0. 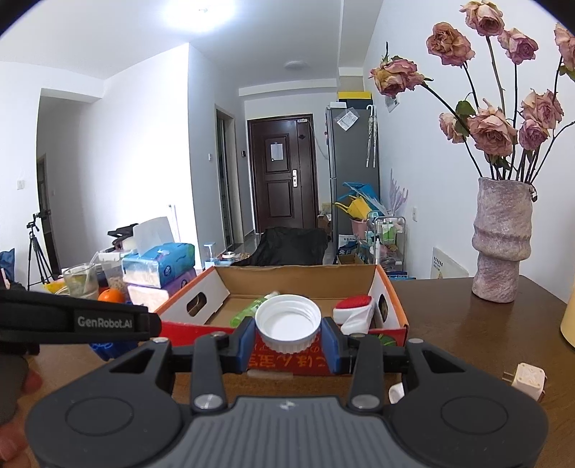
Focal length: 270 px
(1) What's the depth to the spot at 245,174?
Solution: 4.41m
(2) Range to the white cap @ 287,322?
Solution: 0.15m
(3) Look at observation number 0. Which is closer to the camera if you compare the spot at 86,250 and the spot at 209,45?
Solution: the spot at 209,45
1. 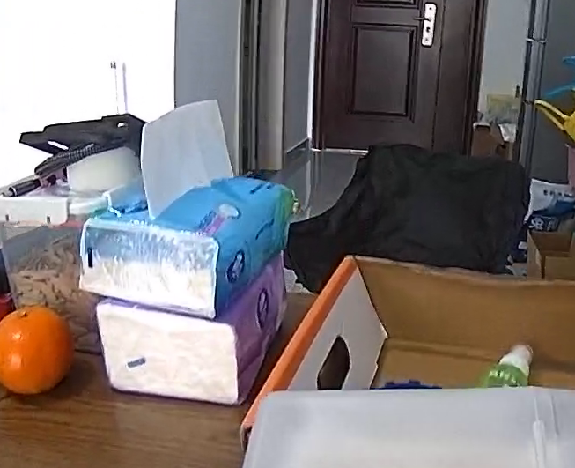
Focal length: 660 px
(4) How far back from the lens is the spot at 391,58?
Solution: 4.52m
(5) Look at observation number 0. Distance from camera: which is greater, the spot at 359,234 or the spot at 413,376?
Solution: the spot at 359,234
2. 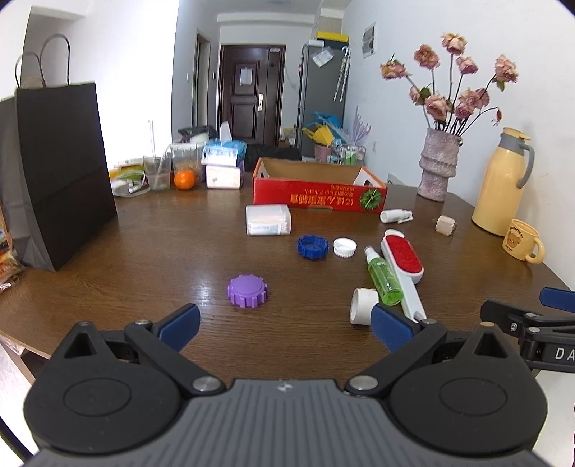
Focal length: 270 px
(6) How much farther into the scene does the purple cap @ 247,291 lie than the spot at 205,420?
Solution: 0.30m
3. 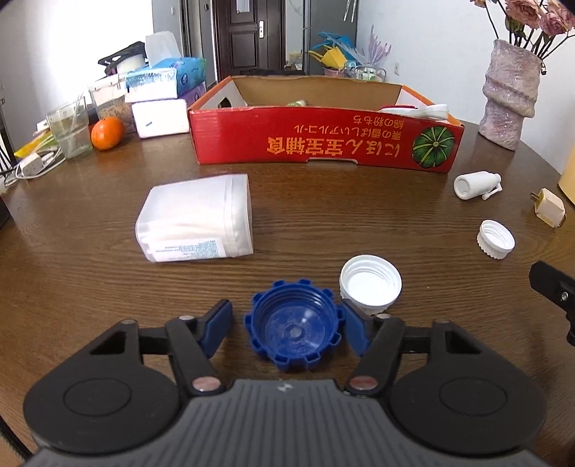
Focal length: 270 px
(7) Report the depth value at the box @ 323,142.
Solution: 0.28m
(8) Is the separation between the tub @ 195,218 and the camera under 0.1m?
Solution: nope
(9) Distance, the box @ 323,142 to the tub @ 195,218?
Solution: 0.17m
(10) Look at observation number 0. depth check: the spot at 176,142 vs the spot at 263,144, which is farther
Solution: the spot at 263,144
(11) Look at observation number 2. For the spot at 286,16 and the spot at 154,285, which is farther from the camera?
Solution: the spot at 286,16
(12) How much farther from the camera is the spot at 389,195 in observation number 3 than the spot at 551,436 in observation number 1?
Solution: 0.13m
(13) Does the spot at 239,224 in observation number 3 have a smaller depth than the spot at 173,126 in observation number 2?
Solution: yep
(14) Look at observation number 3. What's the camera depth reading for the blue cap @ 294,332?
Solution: 0.14m
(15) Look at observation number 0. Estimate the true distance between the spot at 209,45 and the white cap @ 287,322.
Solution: 3.45m
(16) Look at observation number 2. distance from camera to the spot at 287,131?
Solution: 4.49m
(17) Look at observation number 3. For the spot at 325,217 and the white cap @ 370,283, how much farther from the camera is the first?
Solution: 0.07m
